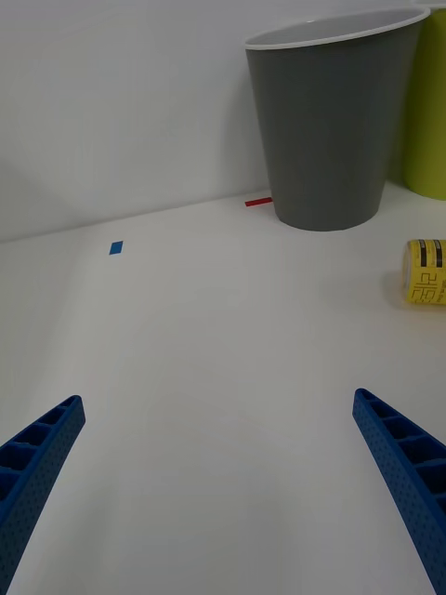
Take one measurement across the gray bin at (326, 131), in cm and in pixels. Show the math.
Real size ≈ 27.4 cm
Edges: (335, 16), (368, 218)
Size in the image = √((368 - 335)² + (218 - 16)²) = 205 px
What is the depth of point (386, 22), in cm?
45.3
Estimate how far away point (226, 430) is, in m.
0.301
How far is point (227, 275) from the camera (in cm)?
47.4
